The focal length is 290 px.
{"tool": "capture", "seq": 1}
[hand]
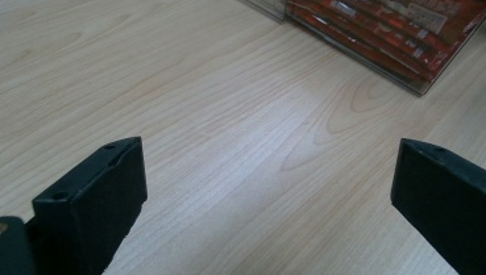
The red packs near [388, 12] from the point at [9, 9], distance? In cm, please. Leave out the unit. 34.3
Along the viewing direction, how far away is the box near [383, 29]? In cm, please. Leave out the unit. 21.1
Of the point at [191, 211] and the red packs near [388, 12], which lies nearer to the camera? point at [191, 211]
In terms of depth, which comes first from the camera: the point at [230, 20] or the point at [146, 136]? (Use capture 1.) point at [146, 136]
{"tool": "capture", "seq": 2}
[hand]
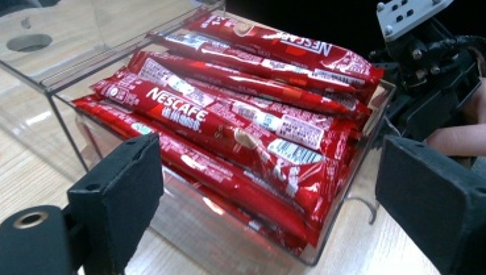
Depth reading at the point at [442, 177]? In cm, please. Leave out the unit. 7.0
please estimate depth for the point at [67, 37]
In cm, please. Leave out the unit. 32.4
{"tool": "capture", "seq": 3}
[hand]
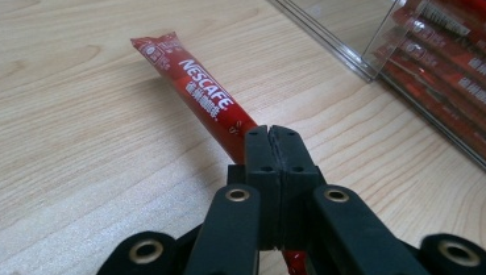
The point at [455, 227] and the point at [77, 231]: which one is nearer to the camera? point at [77, 231]
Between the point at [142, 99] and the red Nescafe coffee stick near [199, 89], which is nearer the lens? red Nescafe coffee stick near [199, 89]
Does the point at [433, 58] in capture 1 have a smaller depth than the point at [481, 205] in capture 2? No
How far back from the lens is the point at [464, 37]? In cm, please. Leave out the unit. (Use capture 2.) 19.0
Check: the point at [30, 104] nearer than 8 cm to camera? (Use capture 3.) No
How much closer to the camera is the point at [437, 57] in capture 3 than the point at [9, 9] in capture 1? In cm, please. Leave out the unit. 10.1
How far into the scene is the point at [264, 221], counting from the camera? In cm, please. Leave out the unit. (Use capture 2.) 12.6
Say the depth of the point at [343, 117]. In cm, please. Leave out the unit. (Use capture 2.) 16.3
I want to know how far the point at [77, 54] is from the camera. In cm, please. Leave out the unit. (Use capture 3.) 17.2
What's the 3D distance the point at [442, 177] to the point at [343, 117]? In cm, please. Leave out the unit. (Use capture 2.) 9.6
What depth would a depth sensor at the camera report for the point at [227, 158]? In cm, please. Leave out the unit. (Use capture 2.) 14.2
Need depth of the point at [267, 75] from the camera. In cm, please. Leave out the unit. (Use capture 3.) 19.4
